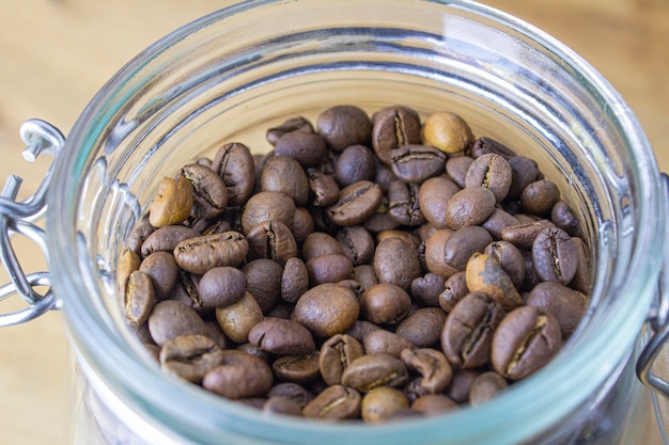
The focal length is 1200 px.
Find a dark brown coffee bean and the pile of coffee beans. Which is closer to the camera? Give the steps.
Dark brown coffee bean: at (471, 330), depth ≈ 17.9 cm
Pile of coffee beans: at (358, 268), depth ≈ 20.8 cm
Depths: 17.9 < 20.8
Closer to the camera: dark brown coffee bean
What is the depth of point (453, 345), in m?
0.18
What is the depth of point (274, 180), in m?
0.21
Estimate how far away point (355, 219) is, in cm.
21.1
